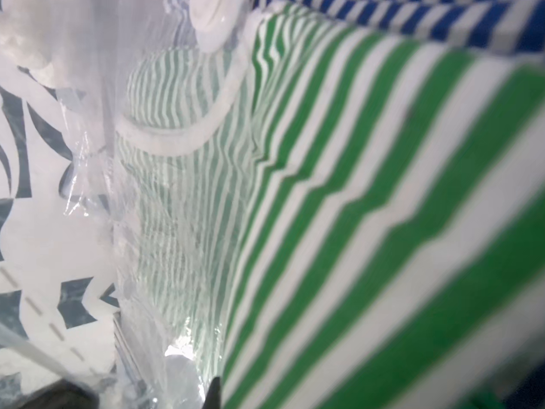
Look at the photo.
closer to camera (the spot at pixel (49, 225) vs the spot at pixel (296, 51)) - the spot at pixel (296, 51)
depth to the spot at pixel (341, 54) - 65 mm
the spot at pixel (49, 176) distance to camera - 465 mm
